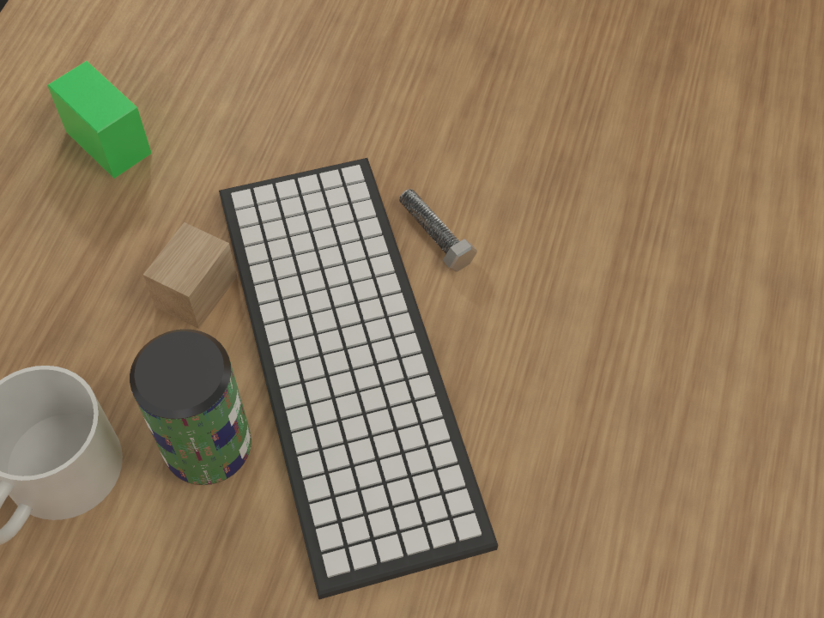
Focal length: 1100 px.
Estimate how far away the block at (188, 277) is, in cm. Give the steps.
Real span ≈ 7.3 cm
Edges: (164, 311), (217, 238)
Apparent span = √((217 - 164)² + (311 - 238)²) = 90 px
Distance = focal length × real span / apparent span = 1100 × 7.3 / 90 = 89.2 cm
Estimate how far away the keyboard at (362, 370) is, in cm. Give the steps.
Real span ≈ 12.8 cm
Edges: (269, 394), (432, 354)
Apparent span = √((432 - 269)² + (394 - 354)²) = 168 px
Distance = focal length × real span / apparent span = 1100 × 12.8 / 168 = 83.8 cm
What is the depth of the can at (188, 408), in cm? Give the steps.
Real span ≈ 6.5 cm
Edges: (148, 428), (237, 386)
Apparent span = √((237 - 148)² + (428 - 386)²) = 98 px
Distance = focal length × real span / apparent span = 1100 × 6.5 / 98 = 73.0 cm
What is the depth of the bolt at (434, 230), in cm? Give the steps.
Real span ≈ 8.4 cm
Edges: (400, 196), (468, 264)
Apparent span = √((468 - 400)² + (264 - 196)²) = 96 px
Distance = focal length × real span / apparent span = 1100 × 8.4 / 96 = 96.2 cm
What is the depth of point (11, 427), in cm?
79.8
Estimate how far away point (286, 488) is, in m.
0.801
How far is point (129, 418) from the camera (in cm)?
82.9
